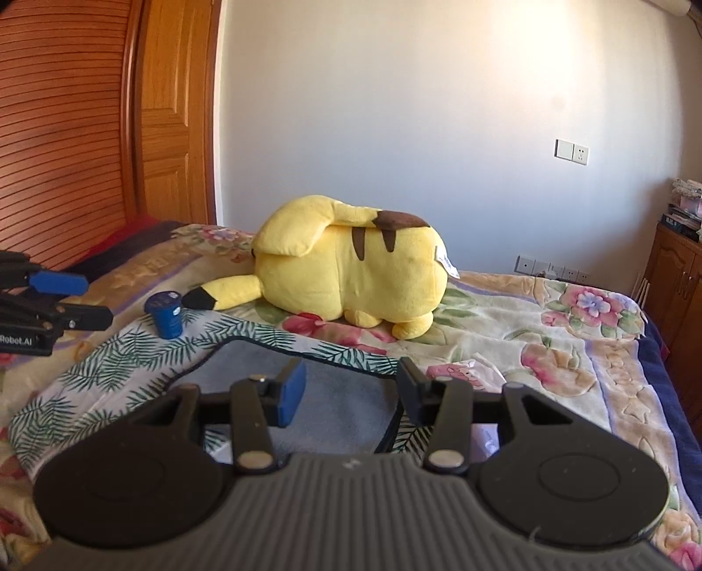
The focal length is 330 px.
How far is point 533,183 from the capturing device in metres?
1.274

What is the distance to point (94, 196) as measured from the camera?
66.8 cm

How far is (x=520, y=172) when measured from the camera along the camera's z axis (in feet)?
4.193

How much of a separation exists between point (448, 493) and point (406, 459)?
1.2 cm

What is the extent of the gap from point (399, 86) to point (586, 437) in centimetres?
158.3

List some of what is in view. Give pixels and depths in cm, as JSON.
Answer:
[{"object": "small blue cup", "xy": [166, 315], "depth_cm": 47.4}]

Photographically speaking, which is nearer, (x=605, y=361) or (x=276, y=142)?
(x=605, y=361)

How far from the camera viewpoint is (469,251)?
1.520 meters

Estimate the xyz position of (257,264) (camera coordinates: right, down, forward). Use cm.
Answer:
(-19.2, -4.9, 63.4)

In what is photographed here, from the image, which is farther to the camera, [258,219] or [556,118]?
[258,219]

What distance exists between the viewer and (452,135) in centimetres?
131.8

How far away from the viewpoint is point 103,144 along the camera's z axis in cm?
64.1

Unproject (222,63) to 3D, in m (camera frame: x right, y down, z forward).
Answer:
(-0.779, -1.341, 1.483)

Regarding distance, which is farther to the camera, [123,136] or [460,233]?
[460,233]

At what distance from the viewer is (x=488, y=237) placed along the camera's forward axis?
1458 mm

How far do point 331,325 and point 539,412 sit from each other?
54.0cm

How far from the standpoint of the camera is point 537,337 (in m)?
0.591

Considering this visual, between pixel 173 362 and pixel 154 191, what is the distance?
1.318 metres
